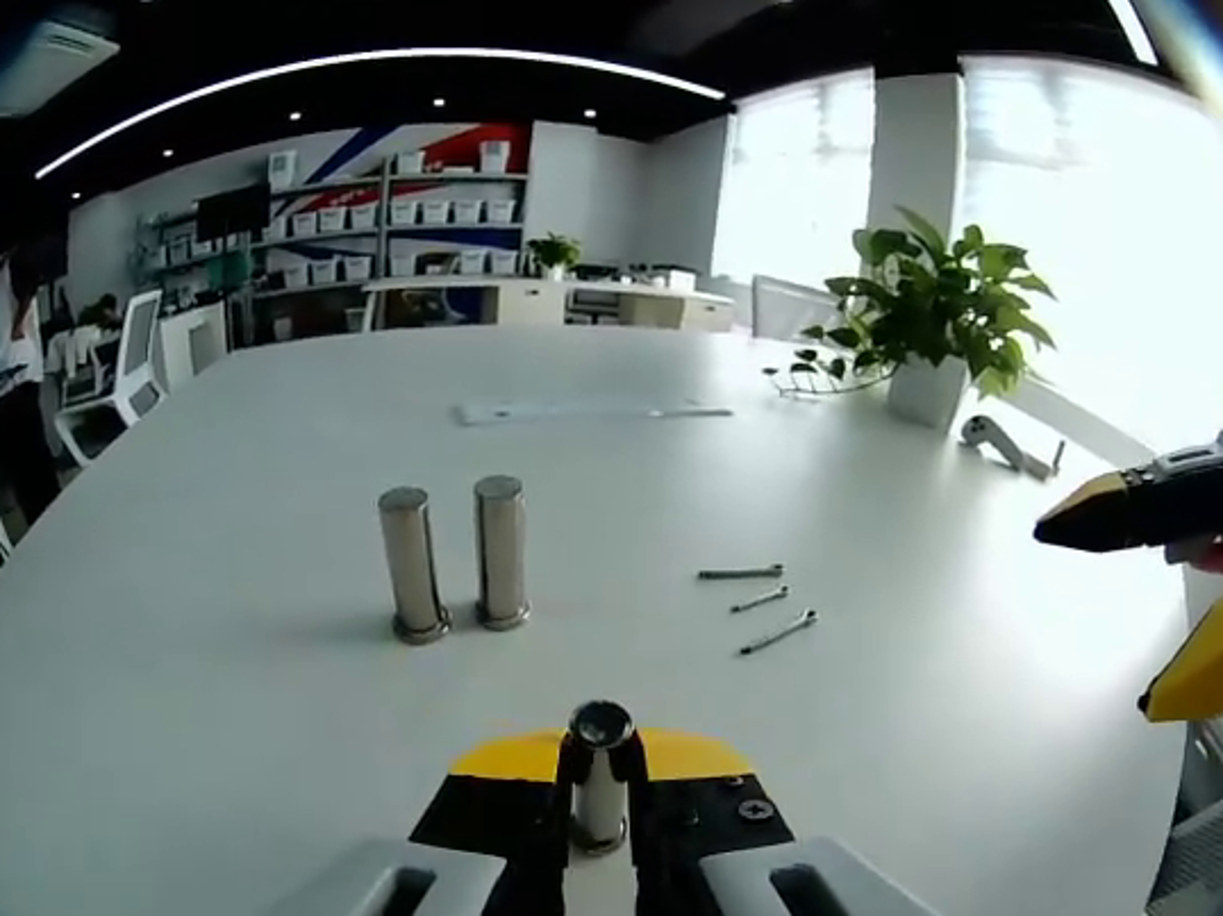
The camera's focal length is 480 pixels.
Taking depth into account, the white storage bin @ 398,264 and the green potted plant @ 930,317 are 503.9 cm apart.
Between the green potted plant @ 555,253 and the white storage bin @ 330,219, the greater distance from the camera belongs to the white storage bin.
